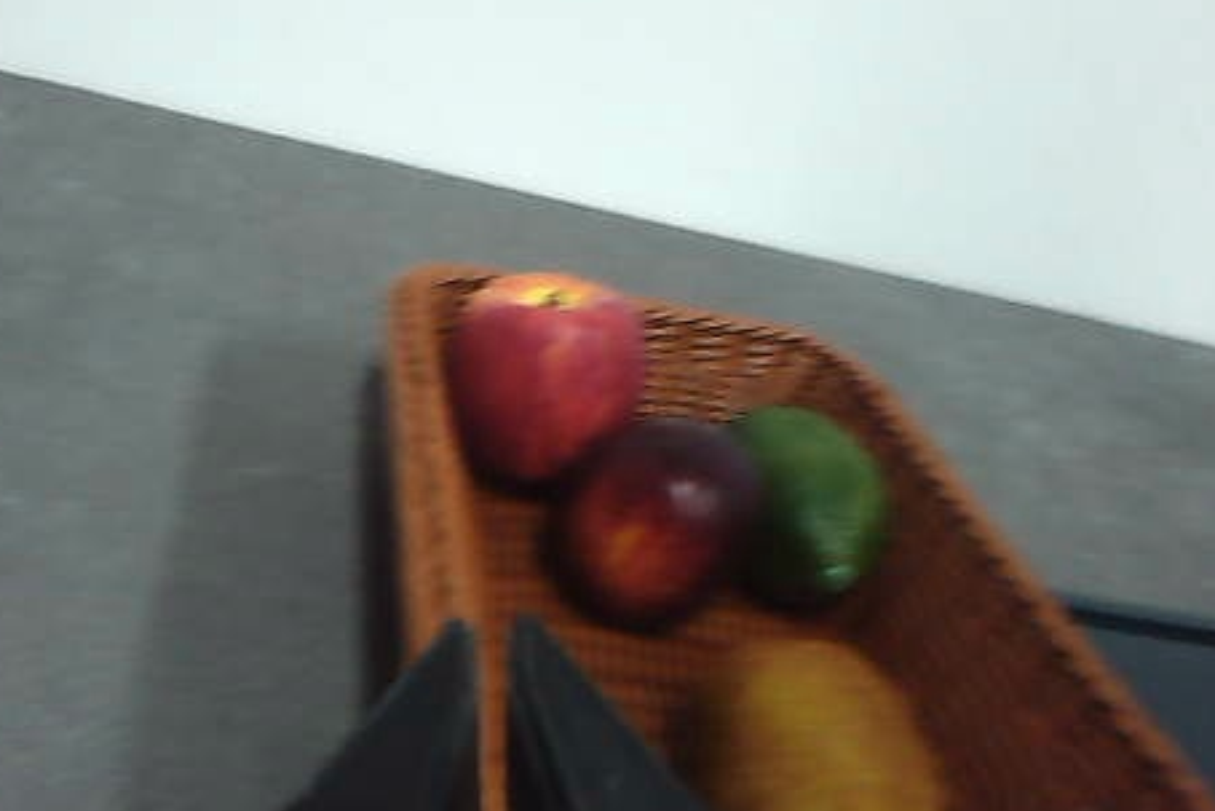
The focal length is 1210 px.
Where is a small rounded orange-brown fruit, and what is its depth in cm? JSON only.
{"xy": [825, 766], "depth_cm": 28.2}
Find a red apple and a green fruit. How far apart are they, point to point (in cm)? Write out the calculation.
Red apple: pixel (544, 373), depth ≈ 39.3 cm
Green fruit: pixel (812, 499), depth ≈ 38.5 cm
Gap across the image ≈ 9.3 cm
Depth gap = 39.3 − 38.5 = 0.8 cm
Straight-line distance = √(gap across the image² + depth gap²) = √(9.3² + 0.8²) = 9.3 cm
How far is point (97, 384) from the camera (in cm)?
43.4
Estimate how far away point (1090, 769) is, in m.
0.310
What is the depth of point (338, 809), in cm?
8.6
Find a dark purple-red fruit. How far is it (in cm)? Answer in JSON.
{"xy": [654, 515], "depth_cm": 35.2}
